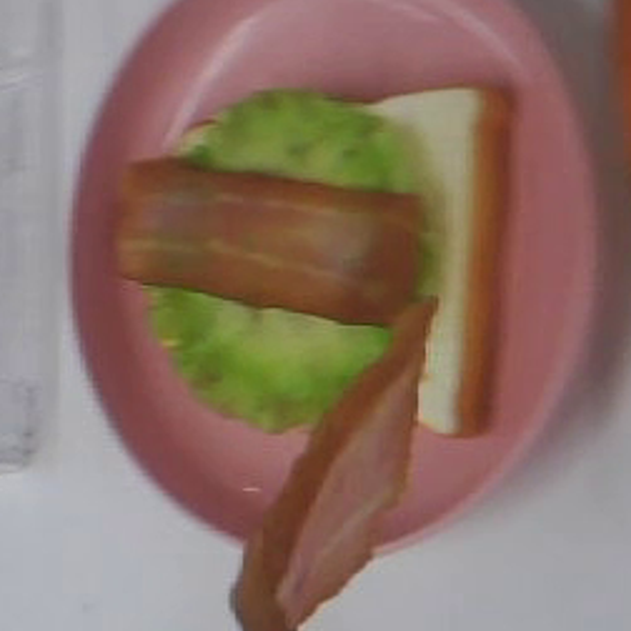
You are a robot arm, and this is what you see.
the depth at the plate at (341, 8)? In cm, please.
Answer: 42.7
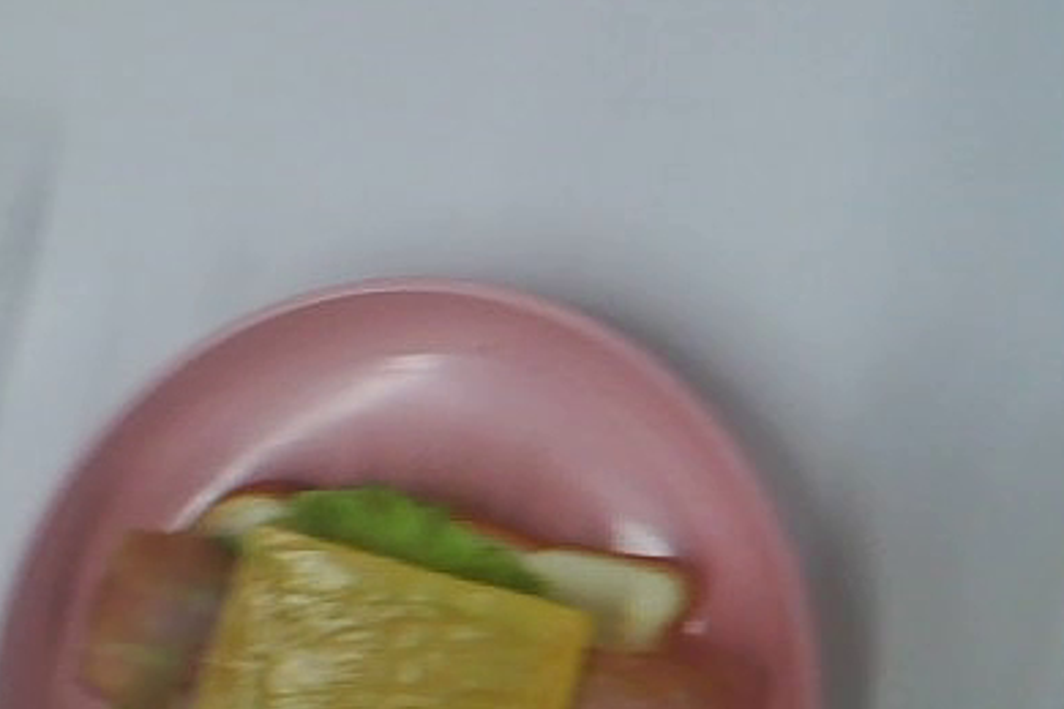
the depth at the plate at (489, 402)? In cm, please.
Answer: 34.5
